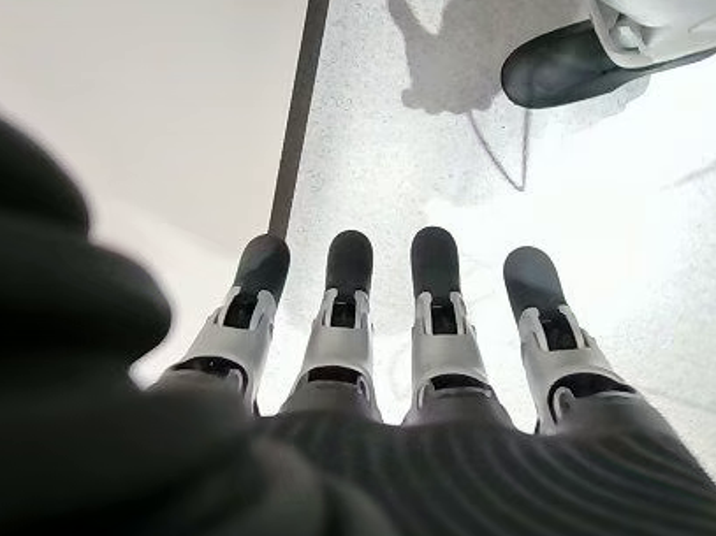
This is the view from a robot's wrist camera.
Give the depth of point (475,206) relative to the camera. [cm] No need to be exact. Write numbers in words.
Forty-nine centimetres
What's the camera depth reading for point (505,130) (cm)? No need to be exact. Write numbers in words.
Forty-seven centimetres
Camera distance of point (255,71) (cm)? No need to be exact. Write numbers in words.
Thirty-nine centimetres
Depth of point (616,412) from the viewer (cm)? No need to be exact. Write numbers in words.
Eight centimetres
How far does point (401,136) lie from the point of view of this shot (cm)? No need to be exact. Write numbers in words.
Forty-nine centimetres
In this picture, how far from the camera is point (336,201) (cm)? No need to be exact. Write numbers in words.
Fifty-one centimetres
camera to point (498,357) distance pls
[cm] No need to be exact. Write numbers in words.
Fifty-one centimetres
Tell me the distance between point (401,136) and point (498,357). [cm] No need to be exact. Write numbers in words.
Twenty-three centimetres
